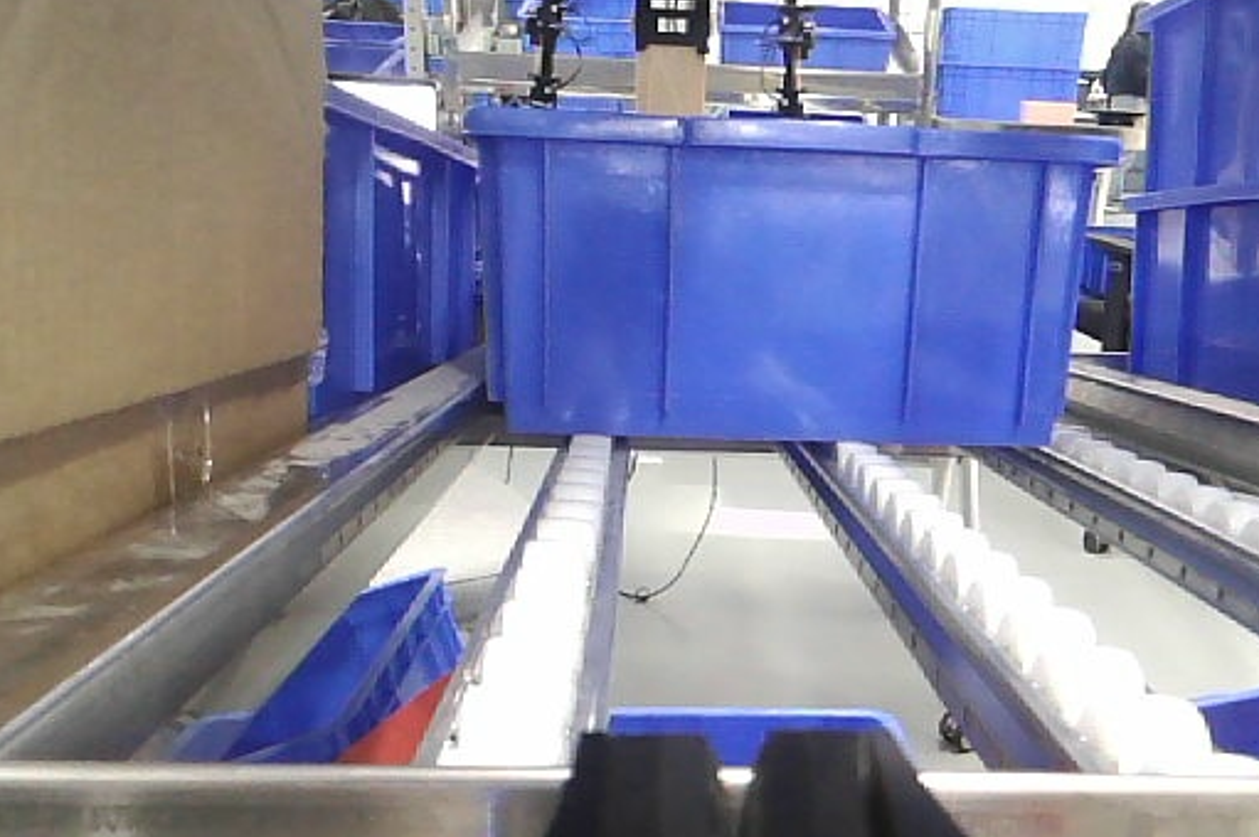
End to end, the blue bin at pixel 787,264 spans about 33.6 cm.
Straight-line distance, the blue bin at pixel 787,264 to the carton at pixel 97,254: 40.5 cm.
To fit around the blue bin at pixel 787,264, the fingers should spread 17.7 cm.
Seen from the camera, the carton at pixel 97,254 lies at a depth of 33.9 cm.
